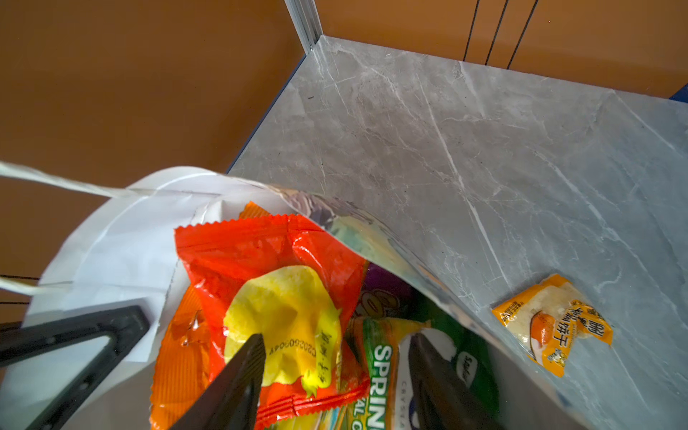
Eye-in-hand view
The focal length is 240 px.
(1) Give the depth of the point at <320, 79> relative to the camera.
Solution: approximately 0.504 m
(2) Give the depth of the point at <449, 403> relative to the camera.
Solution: approximately 0.064 m
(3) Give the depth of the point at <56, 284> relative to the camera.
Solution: approximately 0.116 m
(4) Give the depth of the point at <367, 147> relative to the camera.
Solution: approximately 0.419 m
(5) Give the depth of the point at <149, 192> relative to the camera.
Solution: approximately 0.115 m
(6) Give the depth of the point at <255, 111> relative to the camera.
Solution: approximately 0.532 m
